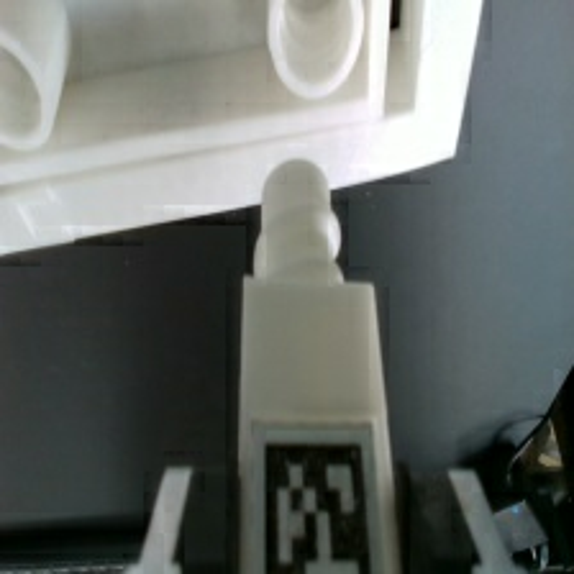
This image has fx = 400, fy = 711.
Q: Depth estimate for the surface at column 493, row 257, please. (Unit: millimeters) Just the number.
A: 258
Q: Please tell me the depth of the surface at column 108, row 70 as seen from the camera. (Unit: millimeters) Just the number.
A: 174
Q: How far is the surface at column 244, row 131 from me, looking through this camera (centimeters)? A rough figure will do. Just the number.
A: 16
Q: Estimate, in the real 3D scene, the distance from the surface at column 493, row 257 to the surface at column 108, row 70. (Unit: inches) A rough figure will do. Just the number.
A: 9
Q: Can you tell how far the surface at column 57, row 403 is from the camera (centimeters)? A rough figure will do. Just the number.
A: 32
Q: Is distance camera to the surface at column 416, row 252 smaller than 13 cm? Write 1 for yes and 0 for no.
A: 0
